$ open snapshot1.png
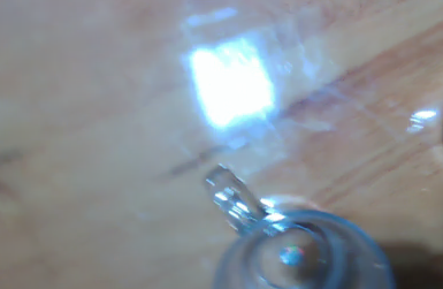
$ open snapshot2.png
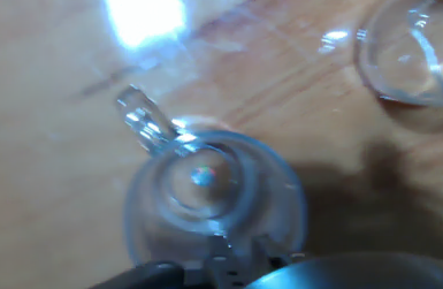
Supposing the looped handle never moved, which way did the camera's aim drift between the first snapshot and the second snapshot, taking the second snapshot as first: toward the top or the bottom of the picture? The top.
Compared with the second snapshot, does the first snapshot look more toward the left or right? Left.
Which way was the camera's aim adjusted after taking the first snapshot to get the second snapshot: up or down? Down.
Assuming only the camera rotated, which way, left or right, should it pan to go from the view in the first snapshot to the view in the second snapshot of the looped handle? Right.
